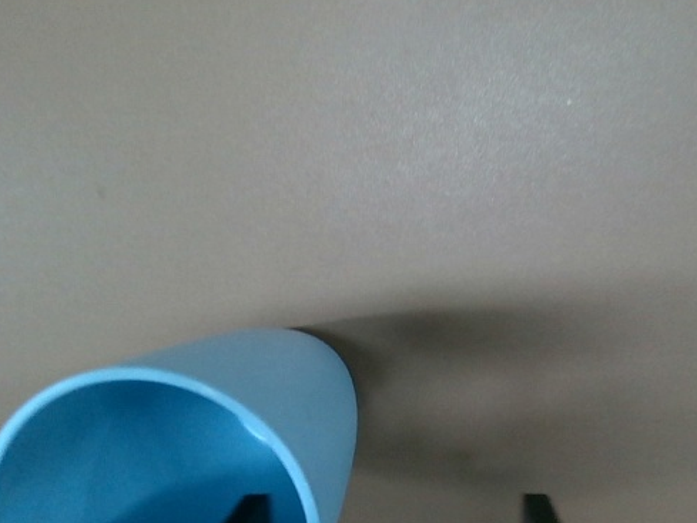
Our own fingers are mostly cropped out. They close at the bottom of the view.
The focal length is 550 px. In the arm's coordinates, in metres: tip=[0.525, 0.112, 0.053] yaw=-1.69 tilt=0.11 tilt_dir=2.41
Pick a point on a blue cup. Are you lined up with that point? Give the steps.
Blue cup: at (110, 478)
Going straight down, the gripper lands at: (413, 439)
Gap right in the picture: about -0.081 m
Gap up in the picture: about 0.017 m, ignoring height (the point only appears below the landing spot because of the viewpoint)
Picture right, in the arm's axes = (cos(yaw), sin(yaw)) = (cos(-1.69), sin(-1.69)) = (-0.119, -0.993)
Picture up, in the arm's axes = (-sin(yaw), cos(yaw)) = (0.993, -0.119)
Move = gap right * picture right + gap up * picture up = -0.081 * (-0.119, -0.993) + 0.017 * (0.993, -0.119) = (0.027, 0.078) m
Target = tip + move = (0.525, 0.112) + (0.027, 0.078) = (0.552, 0.190) m
Length of the move = sqrt(0.027^2 + 0.078^2) = 0.083 m
Lined up (within 0.02 m)? 0.083 >= 0.02, so no
